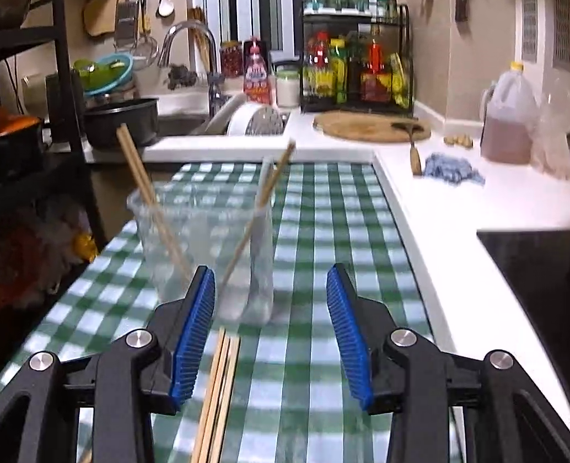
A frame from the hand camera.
Input: Are the camera and the spot seen at (209, 251) separated by more than 10 cm? True or false?
Output: true
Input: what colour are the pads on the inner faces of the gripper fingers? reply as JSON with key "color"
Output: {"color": "blue"}
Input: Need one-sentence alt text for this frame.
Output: Two black robot gripper arms reach over a checkered tablecloth with chopsticks and a clear plastic container, in a kitchen with a sink and bottles behind.
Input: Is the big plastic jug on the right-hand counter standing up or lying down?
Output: It's standing upright.
Input: Identify the one closer to the camera: the oil jug seen at (510, 119) or the white counter seen at (463, 207).
Output: white counter
Input: Work out which of the cutting board seen at (372, 127) and the spot at (114, 5) is closer to the camera.
Output: cutting board seen at (372, 127)
